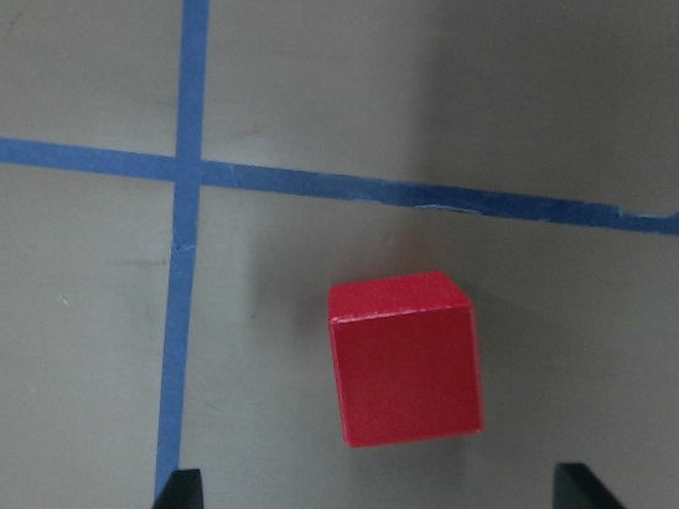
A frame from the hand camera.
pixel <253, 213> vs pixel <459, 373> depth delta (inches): 1.6
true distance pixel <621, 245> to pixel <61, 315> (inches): 9.2
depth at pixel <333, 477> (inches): 10.0
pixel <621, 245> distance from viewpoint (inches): 9.4
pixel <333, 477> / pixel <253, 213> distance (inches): 4.8
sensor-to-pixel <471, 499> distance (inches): 10.1
